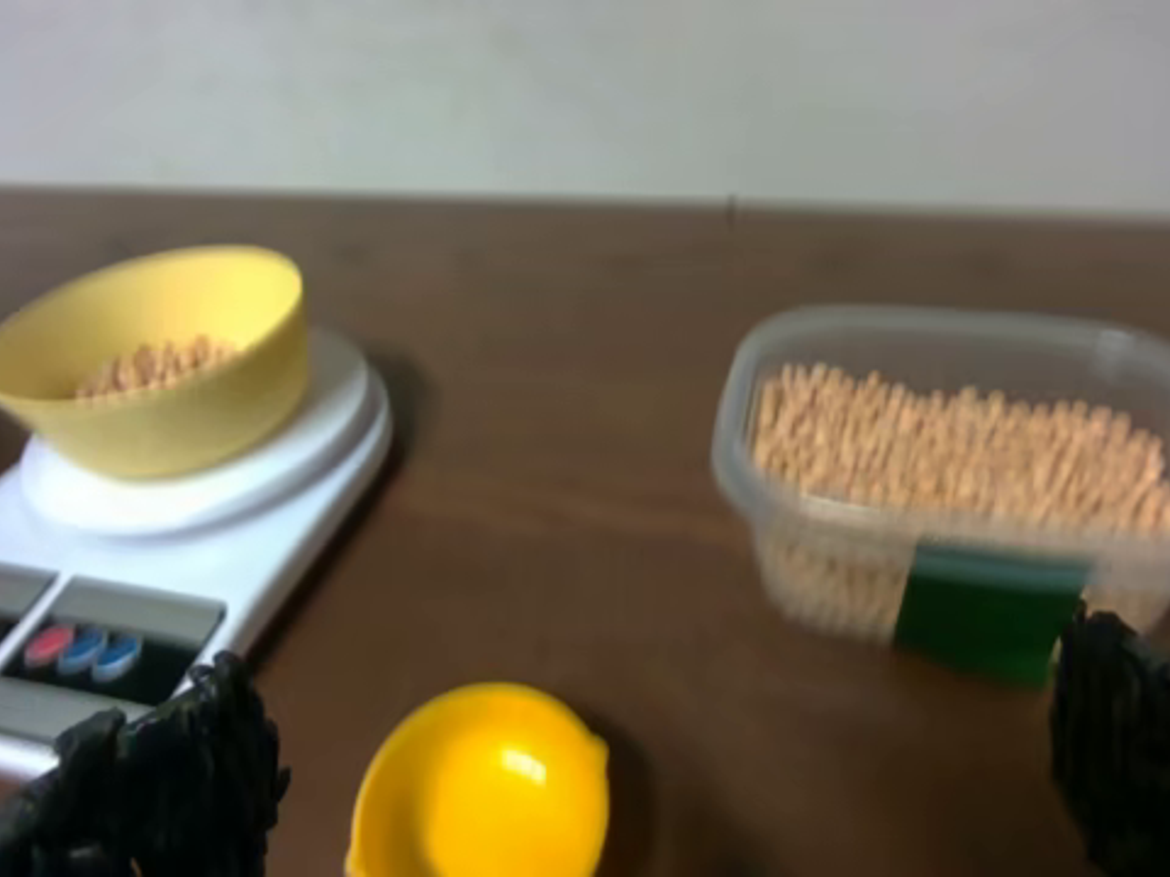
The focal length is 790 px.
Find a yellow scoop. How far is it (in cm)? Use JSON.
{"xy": [483, 802], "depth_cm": 21.7}
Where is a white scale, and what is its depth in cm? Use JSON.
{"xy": [88, 581], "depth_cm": 28.2}
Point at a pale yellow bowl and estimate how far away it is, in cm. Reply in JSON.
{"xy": [208, 291], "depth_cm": 34.9}
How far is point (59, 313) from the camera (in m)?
0.326
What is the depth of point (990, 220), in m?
0.538
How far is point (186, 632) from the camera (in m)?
0.263
